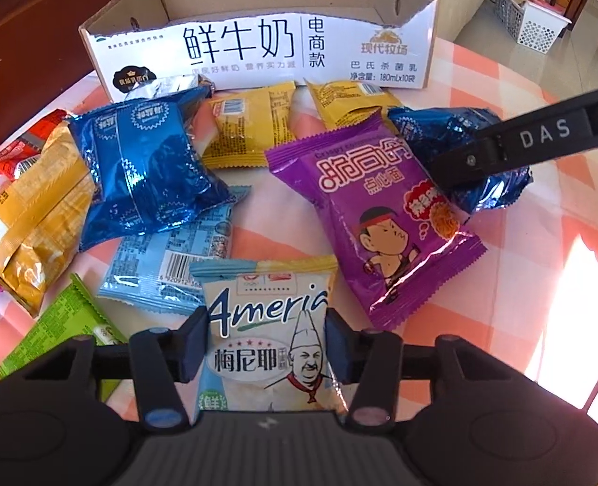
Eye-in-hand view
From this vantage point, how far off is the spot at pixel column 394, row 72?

24.9 cm

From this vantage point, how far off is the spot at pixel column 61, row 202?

16.6 cm

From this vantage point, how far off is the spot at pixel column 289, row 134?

21.7 cm

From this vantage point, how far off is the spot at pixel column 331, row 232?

17.7 cm

